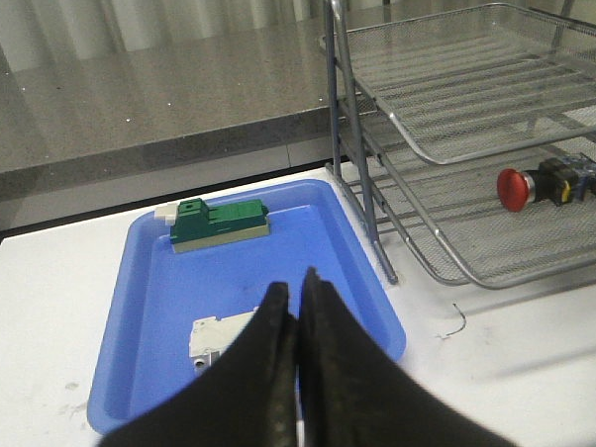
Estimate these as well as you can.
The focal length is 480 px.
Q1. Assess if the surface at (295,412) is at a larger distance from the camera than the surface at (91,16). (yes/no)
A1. No.

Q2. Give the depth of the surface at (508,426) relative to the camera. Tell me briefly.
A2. 35.7 cm.

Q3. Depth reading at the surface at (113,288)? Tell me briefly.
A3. Estimated at 55.9 cm.

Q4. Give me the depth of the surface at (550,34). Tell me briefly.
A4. Depth: 54.5 cm.

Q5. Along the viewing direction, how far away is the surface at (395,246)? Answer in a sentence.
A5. The surface at (395,246) sits about 54.8 cm away.

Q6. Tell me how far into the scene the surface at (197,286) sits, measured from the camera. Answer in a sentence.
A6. It's roughly 53.6 cm from the lens.

